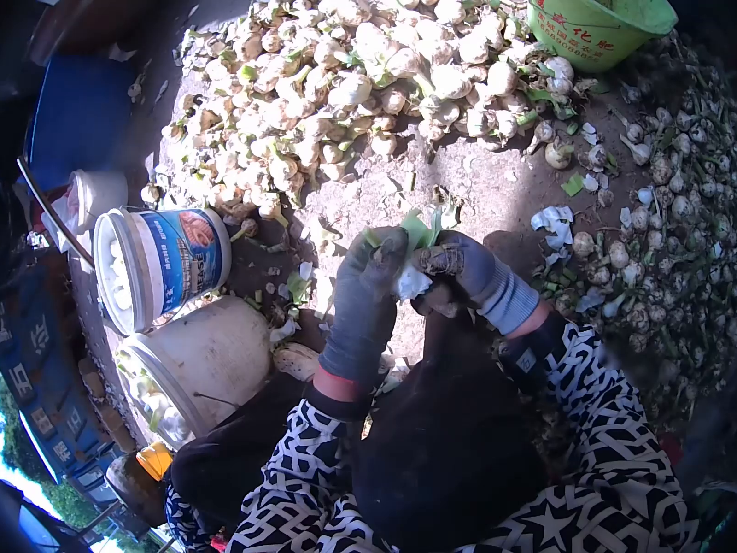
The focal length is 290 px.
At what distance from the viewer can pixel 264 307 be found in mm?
704

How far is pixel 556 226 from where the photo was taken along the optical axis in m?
0.459

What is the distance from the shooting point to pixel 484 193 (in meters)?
0.497

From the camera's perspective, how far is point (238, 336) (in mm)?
595

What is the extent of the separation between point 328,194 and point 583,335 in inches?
20.62

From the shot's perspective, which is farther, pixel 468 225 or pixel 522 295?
pixel 468 225

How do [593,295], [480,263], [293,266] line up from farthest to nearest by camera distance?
[293,266] > [593,295] > [480,263]

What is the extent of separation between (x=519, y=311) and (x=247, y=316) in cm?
61.0

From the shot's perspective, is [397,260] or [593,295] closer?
[397,260]

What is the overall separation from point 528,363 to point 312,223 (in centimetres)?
49.6

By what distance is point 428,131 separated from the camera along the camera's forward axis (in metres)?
0.451

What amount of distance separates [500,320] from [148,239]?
2.061 ft

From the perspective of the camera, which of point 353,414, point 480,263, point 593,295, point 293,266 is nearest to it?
point 480,263

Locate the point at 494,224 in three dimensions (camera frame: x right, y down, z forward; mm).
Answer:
(245, -101, 509)

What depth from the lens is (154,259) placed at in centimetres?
44.8

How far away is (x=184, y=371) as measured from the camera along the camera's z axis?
431 millimetres

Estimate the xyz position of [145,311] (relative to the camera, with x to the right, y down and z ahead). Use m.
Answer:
(-0.449, 0.072, 0.438)

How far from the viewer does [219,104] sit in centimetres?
51.8

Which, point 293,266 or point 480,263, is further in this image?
point 293,266

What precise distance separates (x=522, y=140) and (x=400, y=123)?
24.1cm

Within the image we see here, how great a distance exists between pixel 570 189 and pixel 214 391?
823mm

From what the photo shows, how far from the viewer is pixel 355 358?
0.280m

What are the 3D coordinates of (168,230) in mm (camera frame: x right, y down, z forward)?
(-430, -98, 495)
